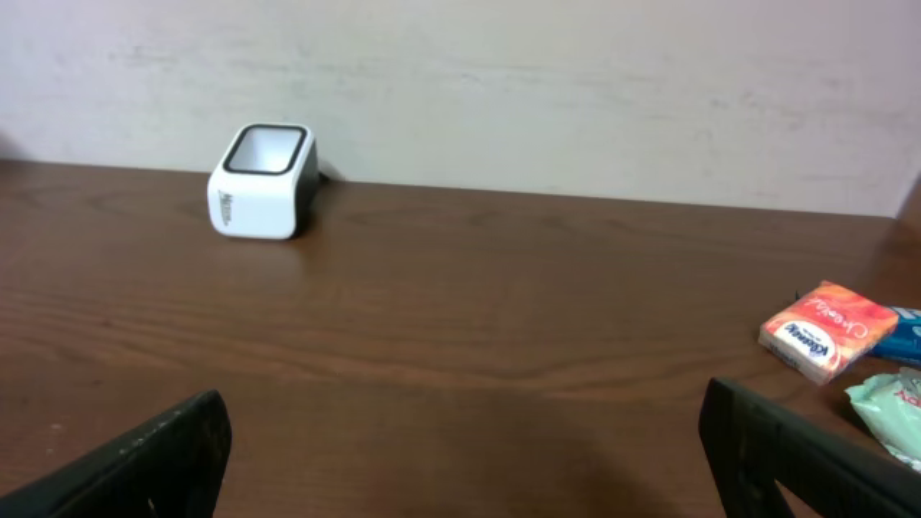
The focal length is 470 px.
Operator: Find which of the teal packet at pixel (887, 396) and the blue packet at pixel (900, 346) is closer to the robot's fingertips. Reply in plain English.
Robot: Out of the teal packet at pixel (887, 396) and the blue packet at pixel (900, 346), the TCP is closer to the teal packet.
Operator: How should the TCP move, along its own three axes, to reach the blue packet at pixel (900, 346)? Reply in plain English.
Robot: In the gripper frame, the offset from the fingertips to the blue packet at pixel (900, 346) is 0.343 m right, 0.141 m down and 0.230 m forward.
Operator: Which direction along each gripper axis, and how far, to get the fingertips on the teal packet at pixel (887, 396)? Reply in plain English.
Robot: In the gripper's frame, the offset from the fingertips to the teal packet at pixel (887, 396) is 0.265 m right, 0.126 m down and 0.155 m forward.
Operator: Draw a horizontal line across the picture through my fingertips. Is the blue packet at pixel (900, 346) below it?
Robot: No.
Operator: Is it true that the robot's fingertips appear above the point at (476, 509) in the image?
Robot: Yes.
